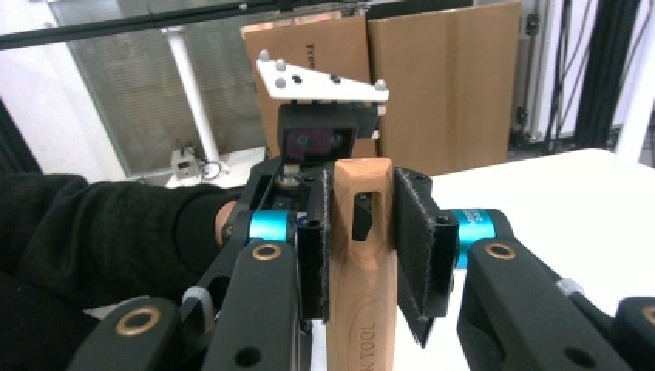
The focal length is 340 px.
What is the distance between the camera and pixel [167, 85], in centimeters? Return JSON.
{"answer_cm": 215.6}
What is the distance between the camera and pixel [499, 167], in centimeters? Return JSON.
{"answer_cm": 60.9}
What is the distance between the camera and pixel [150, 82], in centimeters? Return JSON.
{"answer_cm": 213.2}
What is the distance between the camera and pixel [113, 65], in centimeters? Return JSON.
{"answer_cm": 205.8}
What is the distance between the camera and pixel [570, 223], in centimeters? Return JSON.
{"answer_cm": 42.0}
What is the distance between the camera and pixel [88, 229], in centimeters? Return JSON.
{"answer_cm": 33.2}
